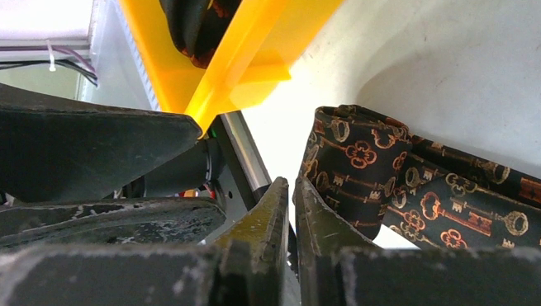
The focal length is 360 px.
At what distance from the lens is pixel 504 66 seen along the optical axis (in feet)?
0.408

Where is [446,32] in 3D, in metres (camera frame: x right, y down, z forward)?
(0.072, -0.049, 0.138)

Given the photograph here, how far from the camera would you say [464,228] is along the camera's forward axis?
0.137 m

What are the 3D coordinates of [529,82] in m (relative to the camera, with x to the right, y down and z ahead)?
(0.092, -0.025, 0.119)

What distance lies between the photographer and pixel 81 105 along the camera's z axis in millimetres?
146

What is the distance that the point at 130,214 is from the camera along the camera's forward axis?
110 mm

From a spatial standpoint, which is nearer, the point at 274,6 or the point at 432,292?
the point at 432,292

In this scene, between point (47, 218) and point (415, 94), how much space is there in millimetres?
144

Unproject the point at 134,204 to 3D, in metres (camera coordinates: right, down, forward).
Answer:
(-0.042, 0.016, 0.113)

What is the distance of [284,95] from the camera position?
22.6 centimetres

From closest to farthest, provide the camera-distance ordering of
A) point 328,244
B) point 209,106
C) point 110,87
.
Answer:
1. point 328,244
2. point 209,106
3. point 110,87

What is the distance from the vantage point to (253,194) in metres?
0.120

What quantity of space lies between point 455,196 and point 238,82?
111 mm

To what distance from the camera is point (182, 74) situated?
22.8 cm

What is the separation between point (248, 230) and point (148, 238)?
1.81 inches

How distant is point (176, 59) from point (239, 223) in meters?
0.164

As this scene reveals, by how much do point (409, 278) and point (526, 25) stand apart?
12.6 centimetres

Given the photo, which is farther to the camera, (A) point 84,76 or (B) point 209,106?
(A) point 84,76

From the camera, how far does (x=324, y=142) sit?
0.446ft

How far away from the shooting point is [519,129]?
125mm

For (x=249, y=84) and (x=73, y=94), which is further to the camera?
(x=73, y=94)

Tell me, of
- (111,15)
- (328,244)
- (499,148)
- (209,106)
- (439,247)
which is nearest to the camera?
(328,244)
